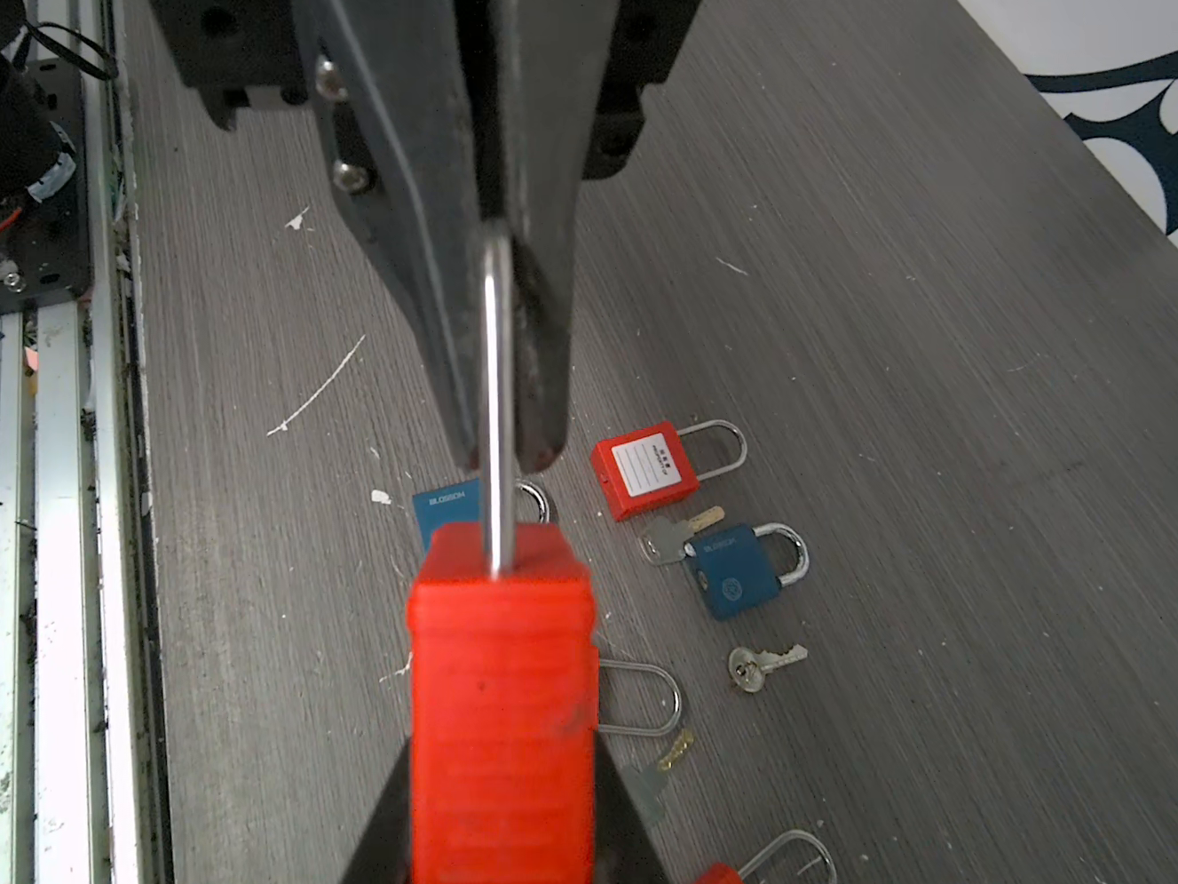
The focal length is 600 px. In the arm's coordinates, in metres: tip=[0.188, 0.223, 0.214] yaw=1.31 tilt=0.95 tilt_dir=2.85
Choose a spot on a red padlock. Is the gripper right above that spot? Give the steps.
Red padlock: pixel (497, 663)
Where the gripper would land: (494, 758)
Offset right in the image ≈ -0.001 m
Offset up in the image ≈ 0.009 m
Image right, in the arm's axes = (cos(yaw), sin(yaw)) = (cos(1.31), sin(1.31)) = (0.258, 0.966)
Image up, in the arm's axes = (-sin(yaw), cos(yaw)) = (-0.966, 0.258)
Move = offset right * image right + offset up * image up = -0.001 * (0.258, 0.966) + 0.009 * (-0.966, 0.258) = (-0.009, 0.001) m
Target = tip + move = (0.188, 0.223) + (-0.009, 0.001) = (0.179, 0.224) m
Length of the move = sqrt((-0.009)^2 + 0.001^2) = 0.009 m
Lined up (within 0.02 m)? 0.009 < 0.02, so yes
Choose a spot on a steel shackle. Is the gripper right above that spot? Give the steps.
Steel shackle: pixel (497, 343)
Where the gripper would land: (494, 758)
Offset right in the image ≈ -0.001 m
Offset up in the image ≈ 0.044 m
Image right, in the arm's axes = (cos(yaw), sin(yaw)) = (cos(1.31), sin(1.31)) = (0.258, 0.966)
Image up, in the arm's axes = (-sin(yaw), cos(yaw)) = (-0.966, 0.258)
Move = offset right * image right + offset up * image up = -0.001 * (0.258, 0.966) + 0.044 * (-0.966, 0.258) = (-0.043, 0.010) m
Target = tip + move = (0.188, 0.223) + (-0.043, 0.010) = (0.145, 0.233) m
Length of the move = sqrt((-0.043)^2 + 0.010^2) = 0.044 m
Lined up (within 0.02 m)? 0.044 >= 0.02, so no
